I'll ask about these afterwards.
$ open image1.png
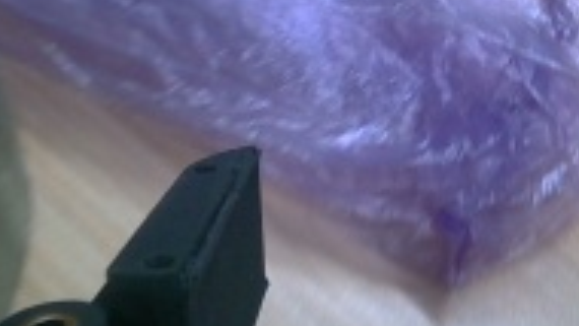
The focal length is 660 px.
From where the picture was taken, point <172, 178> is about 16.0 centimeters away.
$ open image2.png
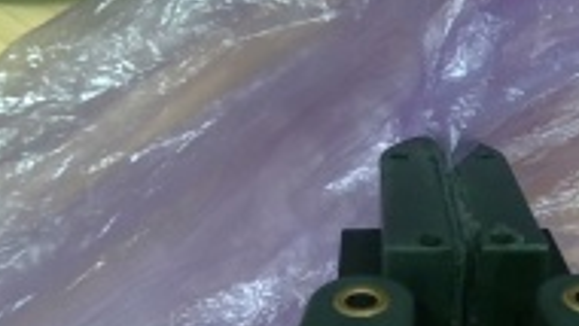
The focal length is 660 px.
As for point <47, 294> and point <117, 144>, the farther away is point <117, 144>.
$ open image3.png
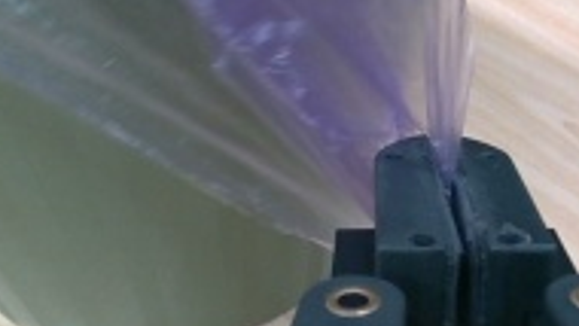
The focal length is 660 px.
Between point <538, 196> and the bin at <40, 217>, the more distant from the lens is point <538, 196>.
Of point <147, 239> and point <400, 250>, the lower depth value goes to point <400, 250>.
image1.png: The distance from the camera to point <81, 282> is 14.6 centimeters.
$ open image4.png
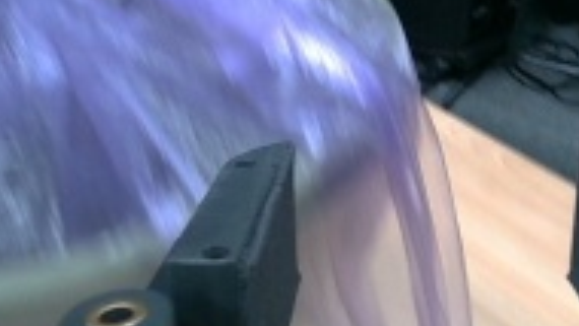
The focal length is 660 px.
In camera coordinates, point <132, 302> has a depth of 7.0 centimeters.
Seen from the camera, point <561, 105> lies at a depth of 172.3 centimeters.
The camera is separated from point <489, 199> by 43.9 centimeters.
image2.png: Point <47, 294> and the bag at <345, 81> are 6.8 centimeters apart.
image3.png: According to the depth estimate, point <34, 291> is 19.3 centimeters from the camera.
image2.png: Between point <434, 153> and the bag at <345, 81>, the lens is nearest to point <434, 153>.
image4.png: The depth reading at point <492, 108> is 169.3 centimeters.
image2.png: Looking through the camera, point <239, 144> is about 13.2 centimeters away.
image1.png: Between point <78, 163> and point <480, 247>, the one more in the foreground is point <480, 247>.
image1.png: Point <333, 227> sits 14.9 centimeters from the camera.
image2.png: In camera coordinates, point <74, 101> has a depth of 14.3 centimeters.
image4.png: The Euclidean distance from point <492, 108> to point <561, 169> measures 27.5 centimeters.
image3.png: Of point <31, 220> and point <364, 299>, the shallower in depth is point <364, 299>.
